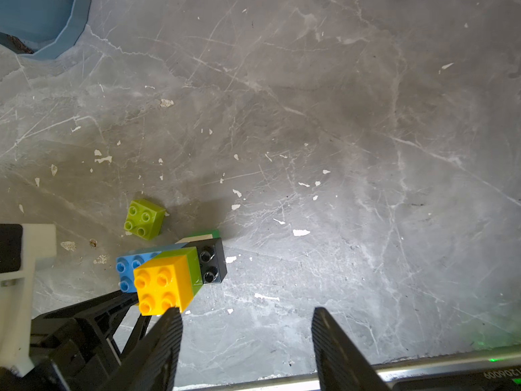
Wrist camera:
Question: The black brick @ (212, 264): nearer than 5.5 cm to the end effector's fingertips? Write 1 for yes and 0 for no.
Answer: 0

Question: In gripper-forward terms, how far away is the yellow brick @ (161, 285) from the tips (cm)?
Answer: About 4 cm along the axis.

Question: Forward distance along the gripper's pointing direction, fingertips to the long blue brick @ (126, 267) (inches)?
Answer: That'd be 3 in.

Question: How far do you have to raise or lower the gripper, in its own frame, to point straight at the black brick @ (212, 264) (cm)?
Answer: It's 5 cm down in the gripper's frame.

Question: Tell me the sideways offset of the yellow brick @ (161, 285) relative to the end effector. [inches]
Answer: My estimate is 2 in left.

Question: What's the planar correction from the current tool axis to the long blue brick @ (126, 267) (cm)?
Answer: Shift 10 cm left and 6 cm down.

